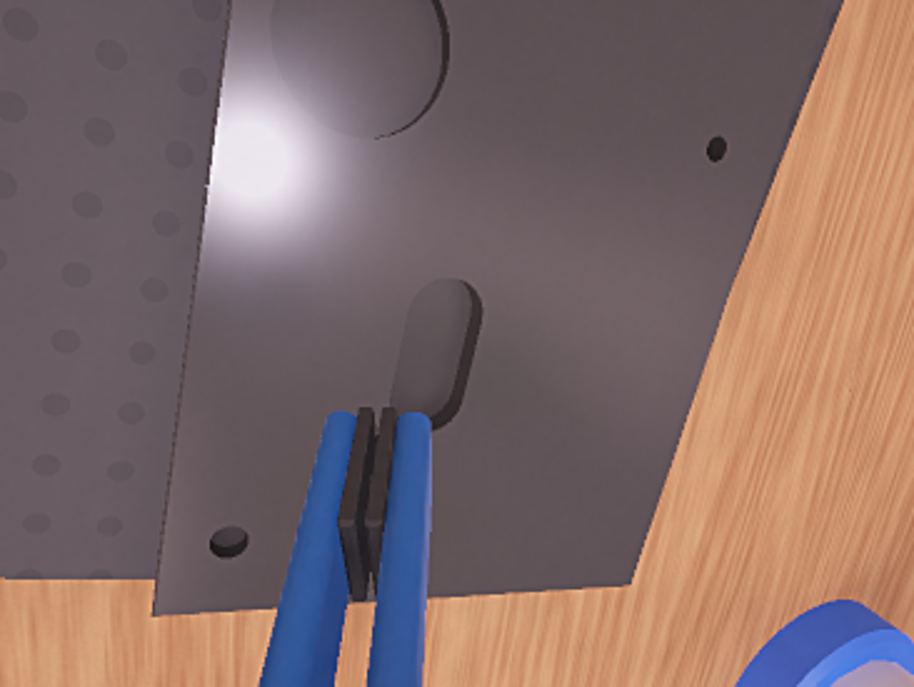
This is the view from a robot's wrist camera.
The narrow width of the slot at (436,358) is 1.8 centimeters.
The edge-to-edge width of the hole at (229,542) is 0.8 centimeters.
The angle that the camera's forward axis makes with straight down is 28 degrees.
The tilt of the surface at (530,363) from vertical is 90 degrees.
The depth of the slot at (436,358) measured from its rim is 0.7 centimeters.
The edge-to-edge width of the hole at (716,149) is 0.6 centimeters.
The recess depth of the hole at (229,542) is 0.4 centimeters.
